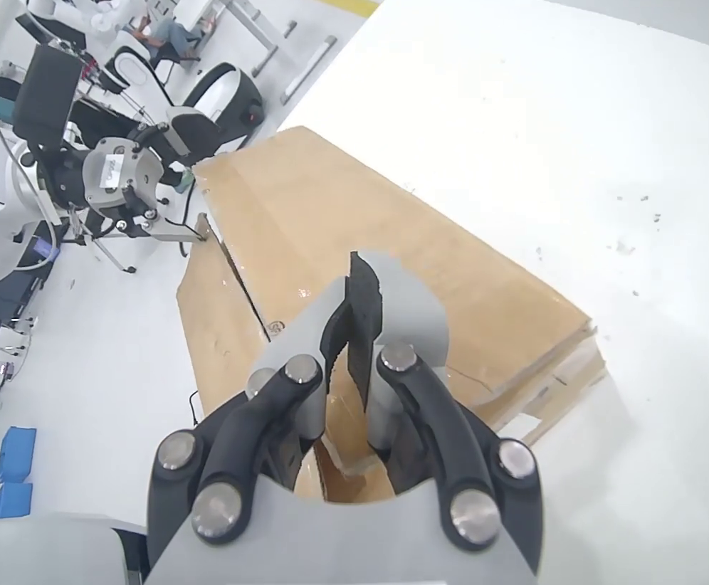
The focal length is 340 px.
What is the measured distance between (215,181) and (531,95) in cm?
35.7

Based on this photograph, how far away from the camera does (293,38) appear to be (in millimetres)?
2171

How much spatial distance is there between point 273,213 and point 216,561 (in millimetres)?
201

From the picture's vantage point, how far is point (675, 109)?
274 millimetres

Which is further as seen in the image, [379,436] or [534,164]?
[534,164]

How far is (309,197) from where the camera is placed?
0.23 meters

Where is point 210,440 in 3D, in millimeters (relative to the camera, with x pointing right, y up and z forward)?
(-32, -32, 74)

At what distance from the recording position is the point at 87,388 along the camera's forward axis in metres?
2.43

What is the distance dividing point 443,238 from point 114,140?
327 mm

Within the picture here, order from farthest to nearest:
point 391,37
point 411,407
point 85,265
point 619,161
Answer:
point 85,265, point 391,37, point 619,161, point 411,407

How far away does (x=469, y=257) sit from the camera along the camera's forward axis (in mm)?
168

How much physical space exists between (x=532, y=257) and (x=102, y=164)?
41.2 cm

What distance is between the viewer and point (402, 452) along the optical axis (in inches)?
3.30

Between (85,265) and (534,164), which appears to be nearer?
(534,164)

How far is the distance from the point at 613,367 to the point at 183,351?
1930 mm

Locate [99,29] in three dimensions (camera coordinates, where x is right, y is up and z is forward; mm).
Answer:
(-1222, 1253, 1475)

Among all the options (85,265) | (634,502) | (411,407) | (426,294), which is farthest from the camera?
(85,265)

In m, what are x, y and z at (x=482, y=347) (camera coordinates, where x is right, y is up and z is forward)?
(0.053, -0.023, 0.146)

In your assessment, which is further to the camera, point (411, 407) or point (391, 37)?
point (391, 37)

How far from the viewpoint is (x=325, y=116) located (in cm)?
62.1

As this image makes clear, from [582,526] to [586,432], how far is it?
66mm

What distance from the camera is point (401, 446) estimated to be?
0.277ft

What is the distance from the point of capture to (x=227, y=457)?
2.57 inches
